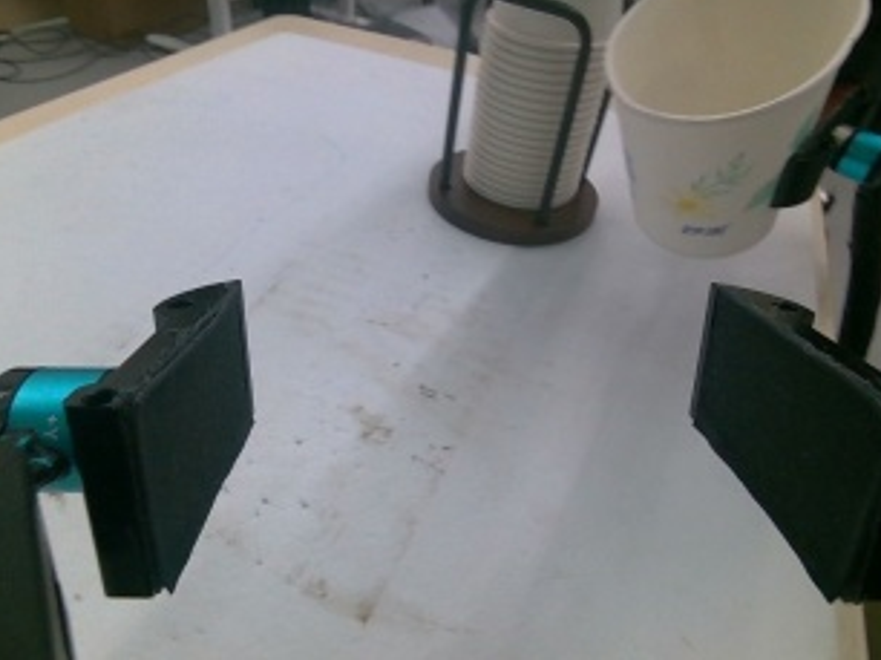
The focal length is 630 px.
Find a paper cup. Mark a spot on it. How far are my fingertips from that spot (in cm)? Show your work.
Where the fingertips would meet: pixel (471, 355), depth ≈ 11.4 cm
Paper cup: pixel (732, 41), depth ≈ 21.4 cm
Ahead = object depth − fingertip depth = 21.4 − 11.4 = 10.0 cm
Right of the fingertips ≈ 9.9 cm
Down from the fingertips ≈ -10.1 cm
Distance = √(ahead² + right² + down²) = √(10.0² + 9.9² + (-10.1)²) = 17.3 cm
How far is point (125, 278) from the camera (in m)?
0.32
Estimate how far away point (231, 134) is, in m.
0.45
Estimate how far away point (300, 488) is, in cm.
23.1
